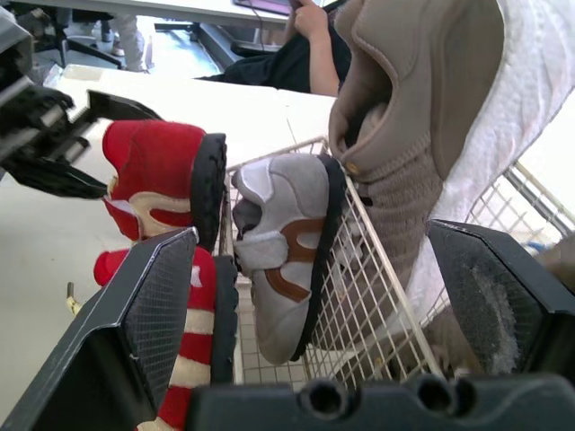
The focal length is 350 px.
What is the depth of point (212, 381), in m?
0.157
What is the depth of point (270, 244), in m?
0.213
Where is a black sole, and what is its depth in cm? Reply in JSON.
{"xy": [208, 174], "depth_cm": 19.0}
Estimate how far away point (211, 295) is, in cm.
16.4
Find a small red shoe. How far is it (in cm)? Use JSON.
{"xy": [166, 188], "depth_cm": 19.3}
